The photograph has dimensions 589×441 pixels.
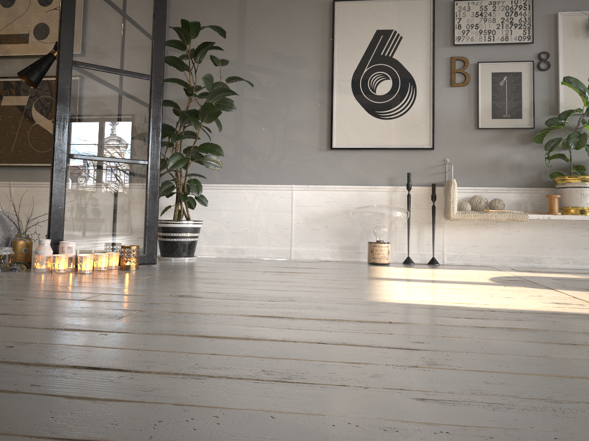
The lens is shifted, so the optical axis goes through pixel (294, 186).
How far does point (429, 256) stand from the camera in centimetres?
392

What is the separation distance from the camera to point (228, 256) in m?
4.14

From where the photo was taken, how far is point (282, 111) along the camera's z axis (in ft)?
13.7

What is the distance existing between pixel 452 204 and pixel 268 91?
5.67 feet

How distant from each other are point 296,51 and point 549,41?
1.97m

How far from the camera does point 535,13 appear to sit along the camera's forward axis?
395cm

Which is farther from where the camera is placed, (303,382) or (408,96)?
(408,96)

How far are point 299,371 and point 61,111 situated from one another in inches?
97.6

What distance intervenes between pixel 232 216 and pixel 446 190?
1705 mm

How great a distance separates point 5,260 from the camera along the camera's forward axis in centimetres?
279

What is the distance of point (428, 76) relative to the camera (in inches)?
158

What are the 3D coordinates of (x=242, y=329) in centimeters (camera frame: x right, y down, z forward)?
(-15, 40, 142)

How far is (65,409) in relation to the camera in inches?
32.3

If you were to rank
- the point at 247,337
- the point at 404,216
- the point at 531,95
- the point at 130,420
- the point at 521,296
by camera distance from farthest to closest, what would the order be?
the point at 531,95, the point at 404,216, the point at 521,296, the point at 247,337, the point at 130,420

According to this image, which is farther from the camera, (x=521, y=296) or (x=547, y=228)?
(x=547, y=228)

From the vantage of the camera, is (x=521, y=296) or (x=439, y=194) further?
(x=439, y=194)

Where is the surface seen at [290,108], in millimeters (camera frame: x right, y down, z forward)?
(-31, -633, 4175)

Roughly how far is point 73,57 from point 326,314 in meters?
2.29

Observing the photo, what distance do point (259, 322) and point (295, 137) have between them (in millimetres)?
2747

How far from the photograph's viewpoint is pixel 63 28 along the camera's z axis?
2.98m

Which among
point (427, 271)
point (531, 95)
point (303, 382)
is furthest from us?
point (531, 95)

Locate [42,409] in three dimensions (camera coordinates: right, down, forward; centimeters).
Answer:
(-41, 36, 82)

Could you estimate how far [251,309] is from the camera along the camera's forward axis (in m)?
1.74
